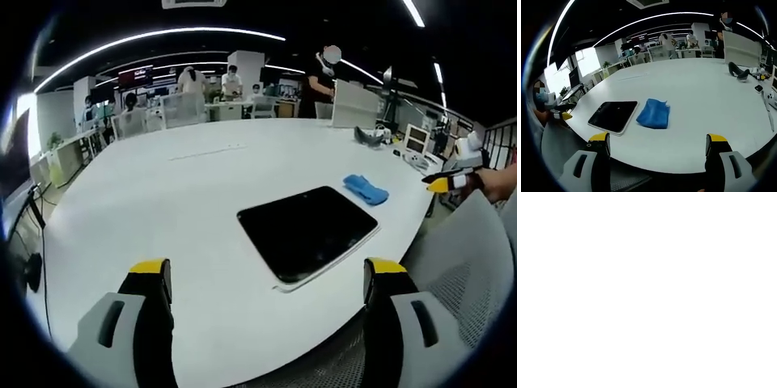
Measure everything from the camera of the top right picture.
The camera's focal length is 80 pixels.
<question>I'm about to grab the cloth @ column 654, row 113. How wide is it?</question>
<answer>9.0 cm</answer>
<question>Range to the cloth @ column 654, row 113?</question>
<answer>25.3 cm</answer>
